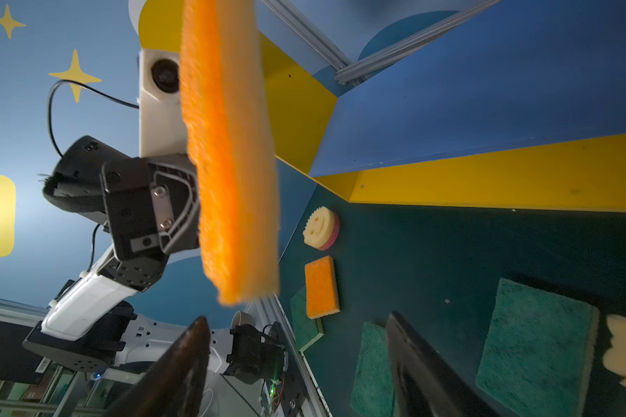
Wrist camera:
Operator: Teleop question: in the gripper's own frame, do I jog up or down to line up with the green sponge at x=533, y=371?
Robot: Down
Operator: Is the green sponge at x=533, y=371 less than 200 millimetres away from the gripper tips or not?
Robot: Nope
